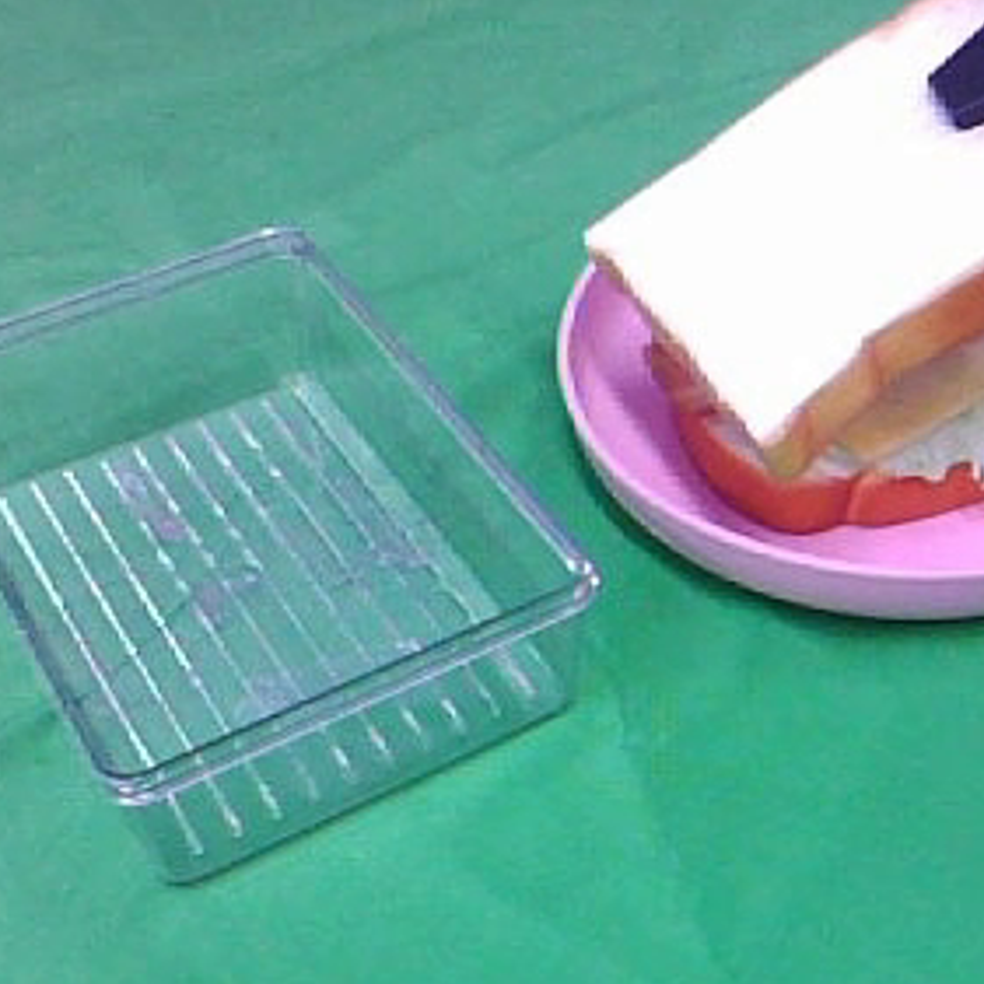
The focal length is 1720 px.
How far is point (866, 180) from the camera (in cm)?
46.4
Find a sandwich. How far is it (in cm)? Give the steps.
Position in the image: (887, 348)
Opposite edges: (838, 50), (922, 515)
Span in the image = √((922 − 838)² + (515 − 50)²) = 473 px
Actual span ≈ 13.0 cm
Depth = focal length × actual span ÷ span in the image = 1720 × 13.0 ÷ 473 = 47.3 cm
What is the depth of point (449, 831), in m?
0.449
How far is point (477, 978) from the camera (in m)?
0.420
